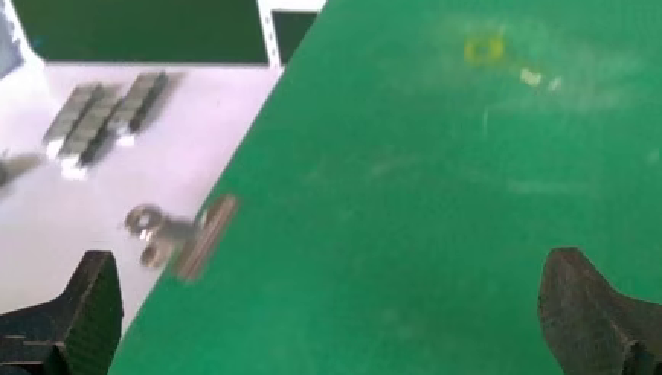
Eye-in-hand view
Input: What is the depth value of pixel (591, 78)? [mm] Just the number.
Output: 518
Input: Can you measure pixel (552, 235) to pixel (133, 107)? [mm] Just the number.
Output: 534
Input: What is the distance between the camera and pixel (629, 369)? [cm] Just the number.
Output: 12
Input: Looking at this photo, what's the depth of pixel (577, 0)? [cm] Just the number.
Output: 61
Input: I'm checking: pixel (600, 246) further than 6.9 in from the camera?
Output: yes
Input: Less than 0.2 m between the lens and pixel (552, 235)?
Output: no
